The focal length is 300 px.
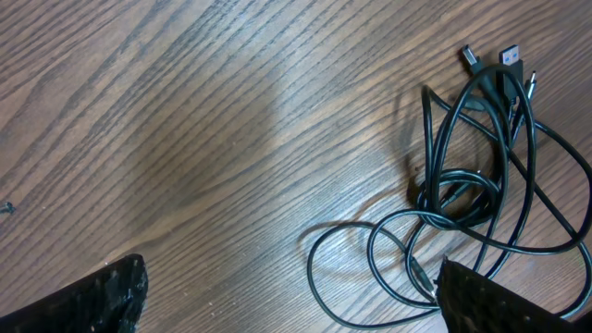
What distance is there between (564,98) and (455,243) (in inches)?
6.16

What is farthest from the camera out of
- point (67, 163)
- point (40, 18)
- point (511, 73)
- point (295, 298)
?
point (295, 298)

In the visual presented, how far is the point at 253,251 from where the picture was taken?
0.247m

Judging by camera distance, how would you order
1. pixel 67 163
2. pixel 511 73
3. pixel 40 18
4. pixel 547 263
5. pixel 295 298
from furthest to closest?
1. pixel 547 263
2. pixel 295 298
3. pixel 511 73
4. pixel 67 163
5. pixel 40 18

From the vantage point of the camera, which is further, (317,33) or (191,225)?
(191,225)

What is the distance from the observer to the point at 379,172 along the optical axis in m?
0.247

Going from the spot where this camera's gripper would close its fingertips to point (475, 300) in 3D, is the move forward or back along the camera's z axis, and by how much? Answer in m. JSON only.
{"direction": "back", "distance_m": 0.018}

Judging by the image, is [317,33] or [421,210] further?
[421,210]

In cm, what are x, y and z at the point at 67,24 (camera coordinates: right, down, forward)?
(-14.3, -8.9, 18.5)

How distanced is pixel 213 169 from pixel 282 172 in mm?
52

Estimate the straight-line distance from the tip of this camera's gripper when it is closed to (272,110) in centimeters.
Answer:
14.6

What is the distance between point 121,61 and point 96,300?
173 mm

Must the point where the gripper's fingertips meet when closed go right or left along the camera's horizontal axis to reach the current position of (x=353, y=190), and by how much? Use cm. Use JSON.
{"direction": "right", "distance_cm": 4.8}

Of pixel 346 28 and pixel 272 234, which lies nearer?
pixel 346 28

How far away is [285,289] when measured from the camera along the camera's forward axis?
0.860 feet

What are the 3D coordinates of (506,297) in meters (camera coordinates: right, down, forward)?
(0.049, 0.030, 0.069)

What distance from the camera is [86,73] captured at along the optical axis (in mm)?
194

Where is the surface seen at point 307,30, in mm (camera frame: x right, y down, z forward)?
(7, -95, 209)

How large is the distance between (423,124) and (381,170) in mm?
50

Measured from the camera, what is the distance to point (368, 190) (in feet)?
0.819

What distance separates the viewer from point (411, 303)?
0.910 ft

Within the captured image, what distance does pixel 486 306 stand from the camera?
7.3cm

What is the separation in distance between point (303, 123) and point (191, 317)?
0.620 feet

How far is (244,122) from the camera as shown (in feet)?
0.717

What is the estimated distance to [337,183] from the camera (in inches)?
9.58

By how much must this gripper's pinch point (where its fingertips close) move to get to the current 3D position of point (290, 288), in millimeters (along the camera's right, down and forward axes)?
(-4, 72, 168)

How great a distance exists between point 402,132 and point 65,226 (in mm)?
265
